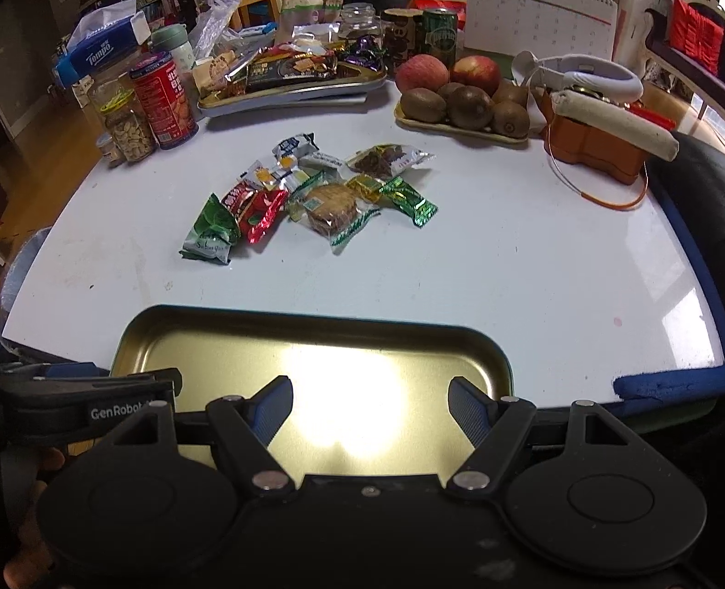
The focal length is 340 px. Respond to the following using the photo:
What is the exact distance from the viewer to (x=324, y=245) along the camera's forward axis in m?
0.324

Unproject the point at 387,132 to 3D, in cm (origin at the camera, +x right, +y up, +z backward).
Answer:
(3.2, 21.9, -42.4)

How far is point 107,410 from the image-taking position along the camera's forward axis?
12.2 centimetres

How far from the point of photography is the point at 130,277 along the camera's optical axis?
326 mm

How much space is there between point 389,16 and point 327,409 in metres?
0.567

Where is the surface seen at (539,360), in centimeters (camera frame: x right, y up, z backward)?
(14.3, -5.3, -24.7)

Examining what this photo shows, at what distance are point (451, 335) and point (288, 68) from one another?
0.444 metres

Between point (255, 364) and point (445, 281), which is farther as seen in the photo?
point (445, 281)

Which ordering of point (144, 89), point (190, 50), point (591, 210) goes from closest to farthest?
point (591, 210) → point (144, 89) → point (190, 50)

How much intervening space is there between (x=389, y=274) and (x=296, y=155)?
0.649 ft

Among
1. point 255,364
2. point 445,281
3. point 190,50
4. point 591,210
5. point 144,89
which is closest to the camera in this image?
point 255,364

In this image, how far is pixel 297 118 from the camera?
0.463 metres

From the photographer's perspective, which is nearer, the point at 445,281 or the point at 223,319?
the point at 223,319

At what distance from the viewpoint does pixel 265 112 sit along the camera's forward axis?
488 mm

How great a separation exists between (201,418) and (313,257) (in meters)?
0.244

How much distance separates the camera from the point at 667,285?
27.1cm

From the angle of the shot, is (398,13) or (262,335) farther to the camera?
(398,13)

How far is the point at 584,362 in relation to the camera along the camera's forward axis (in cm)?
24.1

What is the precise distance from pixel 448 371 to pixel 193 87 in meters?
0.582

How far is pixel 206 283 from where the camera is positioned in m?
0.311

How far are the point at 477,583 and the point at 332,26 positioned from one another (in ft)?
2.147

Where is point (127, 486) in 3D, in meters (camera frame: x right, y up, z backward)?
(-0.044, -0.036, -0.045)

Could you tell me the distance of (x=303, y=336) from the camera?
0.265 m
